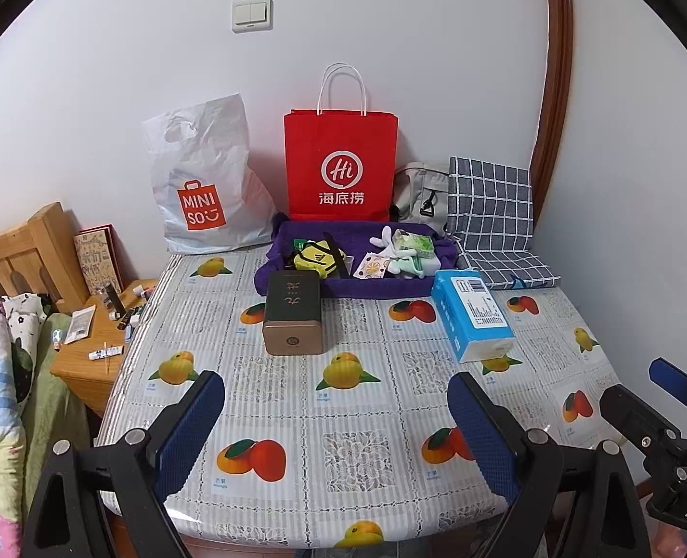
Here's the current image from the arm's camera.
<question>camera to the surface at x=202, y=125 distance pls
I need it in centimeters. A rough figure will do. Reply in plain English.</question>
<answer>From where the picture was taken, the surface at x=202, y=125 is about 40 cm away.</answer>
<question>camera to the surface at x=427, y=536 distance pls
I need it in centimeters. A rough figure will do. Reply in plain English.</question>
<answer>From where the picture was taken, the surface at x=427, y=536 is about 23 cm away.</answer>
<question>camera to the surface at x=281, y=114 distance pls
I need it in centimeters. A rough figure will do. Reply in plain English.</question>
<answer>From where the picture was taken, the surface at x=281, y=114 is about 59 cm away.</answer>
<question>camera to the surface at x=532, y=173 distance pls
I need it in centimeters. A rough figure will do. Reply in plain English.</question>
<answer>From where the picture was taken, the surface at x=532, y=173 is about 73 cm away.</answer>
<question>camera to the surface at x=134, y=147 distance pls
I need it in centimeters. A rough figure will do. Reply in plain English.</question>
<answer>From where the picture was taken, the surface at x=134, y=147 is about 56 cm away.</answer>
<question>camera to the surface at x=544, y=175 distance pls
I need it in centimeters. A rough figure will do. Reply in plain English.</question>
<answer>From where the picture was taken, the surface at x=544, y=175 is about 70 cm away.</answer>
